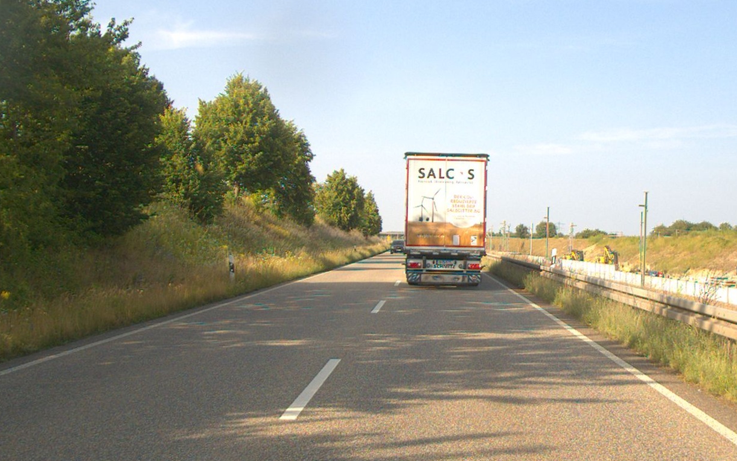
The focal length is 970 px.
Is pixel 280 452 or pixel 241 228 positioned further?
pixel 241 228

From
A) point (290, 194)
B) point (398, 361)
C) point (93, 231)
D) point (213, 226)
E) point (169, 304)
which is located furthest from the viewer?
point (290, 194)

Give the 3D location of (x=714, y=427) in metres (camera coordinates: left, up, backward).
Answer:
(-2.86, -1.55, -7.83)

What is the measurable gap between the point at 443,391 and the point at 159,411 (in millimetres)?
2800

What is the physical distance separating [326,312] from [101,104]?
10.6 m

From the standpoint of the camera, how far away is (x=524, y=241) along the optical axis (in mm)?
41765

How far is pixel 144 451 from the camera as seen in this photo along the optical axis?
7220 millimetres

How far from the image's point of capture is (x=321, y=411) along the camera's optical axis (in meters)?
8.78

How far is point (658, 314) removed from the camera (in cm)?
1464

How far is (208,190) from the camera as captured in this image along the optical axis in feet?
154

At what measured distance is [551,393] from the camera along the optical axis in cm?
977

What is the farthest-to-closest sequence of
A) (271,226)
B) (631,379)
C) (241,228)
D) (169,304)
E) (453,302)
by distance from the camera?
1. (271,226)
2. (241,228)
3. (453,302)
4. (169,304)
5. (631,379)

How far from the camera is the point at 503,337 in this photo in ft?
50.3

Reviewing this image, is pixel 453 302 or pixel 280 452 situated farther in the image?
pixel 453 302

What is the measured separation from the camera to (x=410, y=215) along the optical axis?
29331 millimetres

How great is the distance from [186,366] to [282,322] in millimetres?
6317

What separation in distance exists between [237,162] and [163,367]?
4888 cm

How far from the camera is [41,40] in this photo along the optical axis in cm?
1923

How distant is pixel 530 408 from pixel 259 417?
2.44 m

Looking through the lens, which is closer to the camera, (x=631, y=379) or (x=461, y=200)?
(x=631, y=379)

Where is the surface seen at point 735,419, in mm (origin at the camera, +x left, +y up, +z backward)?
(-3200, -1575, -8254)

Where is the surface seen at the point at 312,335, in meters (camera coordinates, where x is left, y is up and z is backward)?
(0.88, -1.59, -15.60)

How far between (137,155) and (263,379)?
19.1 meters
